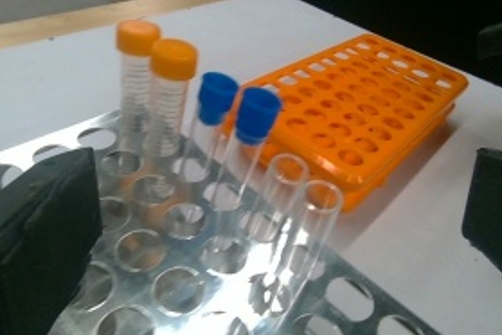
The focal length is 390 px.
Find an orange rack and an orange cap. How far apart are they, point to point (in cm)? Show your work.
Orange rack: pixel (369, 94), depth ≈ 33.5 cm
Orange cap: pixel (173, 53), depth ≈ 16.9 cm
Gap across the image ≈ 14.0 cm
Depth gap = 33.5 - 16.9 = 16.6 cm
Distance = sqrt(gap across the image^2 + depth gap^2) = sqrt(14.0^2 + 16.6^2) = 21.7 cm
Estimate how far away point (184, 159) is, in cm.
19.9
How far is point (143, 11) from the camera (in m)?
0.565
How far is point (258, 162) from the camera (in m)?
0.313
